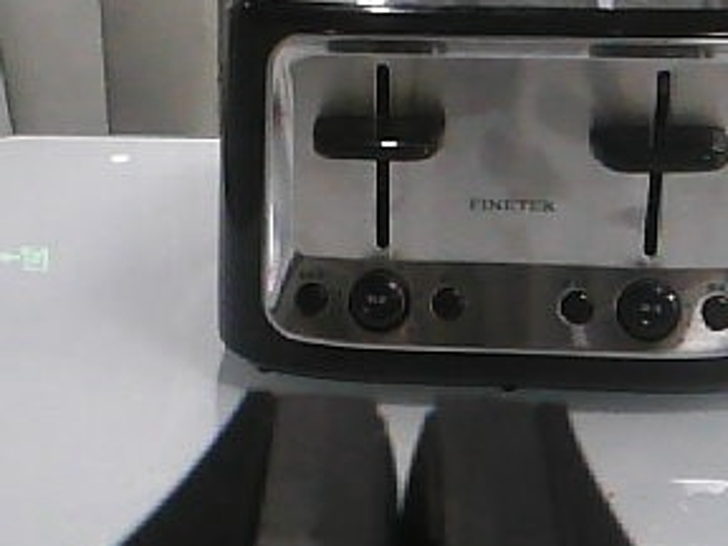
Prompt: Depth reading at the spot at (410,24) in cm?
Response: 49.7 centimeters.

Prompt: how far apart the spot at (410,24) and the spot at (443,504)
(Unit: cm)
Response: Somewhere around 41.6 centimeters.

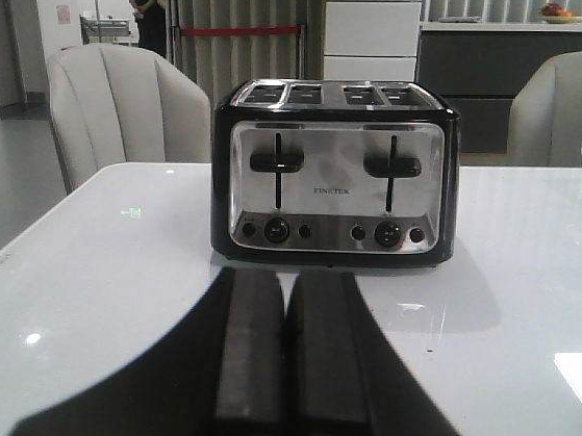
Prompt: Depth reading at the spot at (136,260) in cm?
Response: 57.3 centimeters.

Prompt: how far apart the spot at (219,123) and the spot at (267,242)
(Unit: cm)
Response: Somewhere around 13.4 centimeters.

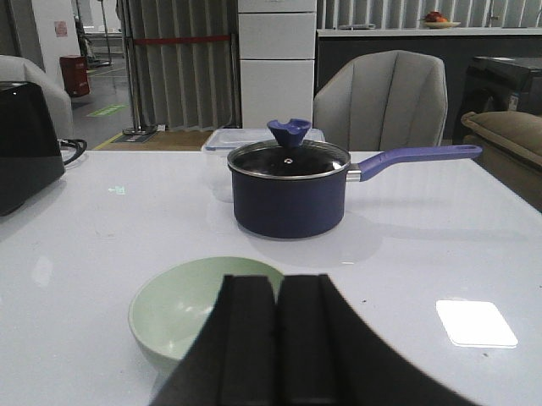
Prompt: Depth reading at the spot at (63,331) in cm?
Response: 39.1 centimeters.

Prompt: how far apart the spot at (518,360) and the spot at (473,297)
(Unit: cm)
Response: Somewhere around 8.8 centimeters.

